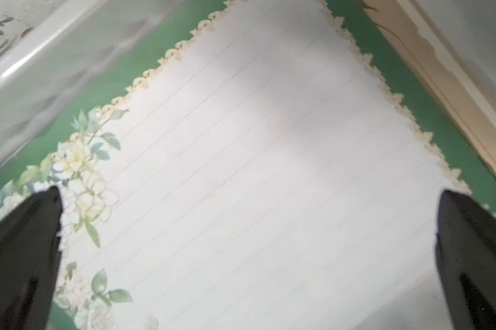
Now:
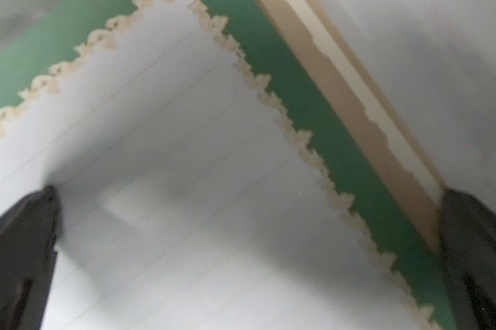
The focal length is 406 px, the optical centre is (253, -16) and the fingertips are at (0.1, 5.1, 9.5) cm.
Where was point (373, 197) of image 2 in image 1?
[415, 95]
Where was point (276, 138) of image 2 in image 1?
[349, 59]
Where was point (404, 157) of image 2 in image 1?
[446, 61]
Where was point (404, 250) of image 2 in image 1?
[438, 129]
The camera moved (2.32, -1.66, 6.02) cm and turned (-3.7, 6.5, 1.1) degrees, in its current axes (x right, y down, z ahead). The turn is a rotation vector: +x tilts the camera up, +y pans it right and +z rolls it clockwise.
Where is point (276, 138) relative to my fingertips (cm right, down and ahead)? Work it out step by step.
Same point in image 1: (349, 59)
Lens distortion: small
Without the rotation = (349, 59) rotated by (3.7, -6.5, -1.1) degrees = (302, 30)
Shift in y = 30 − 138 = -108 px
Pixels from centre = 30 − (-16) = 46 px
Depth = (focal length × move down − pixels from centre × move ahead) ÷ shift = (406 × (-1.66) − 46 × 6.02) ÷ (-108) = (-673.96 − 276.92) ÷ (-108) = -950.88 ÷ (-108) = 8.8 cm
Right of the camera ≈ 0.5 cm
Down from the camera ≈ 3.1 cm
From the fingertips = (right, down, depth) − fingertips = (0.5, 3.1, 8.8) − (0.1, 5.1, 9.5) = (0.4, -2.0, -0.7) cm
Between the fingers? no
